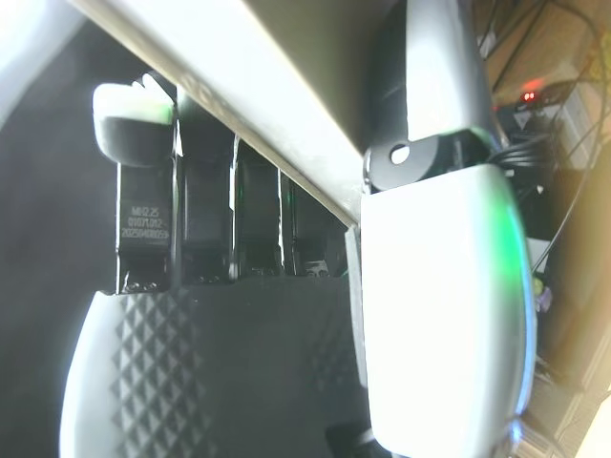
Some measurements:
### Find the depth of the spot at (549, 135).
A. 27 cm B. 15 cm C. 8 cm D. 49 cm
D. 49 cm

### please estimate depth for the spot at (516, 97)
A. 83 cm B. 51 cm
B. 51 cm

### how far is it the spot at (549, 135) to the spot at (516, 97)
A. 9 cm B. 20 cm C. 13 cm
A. 9 cm

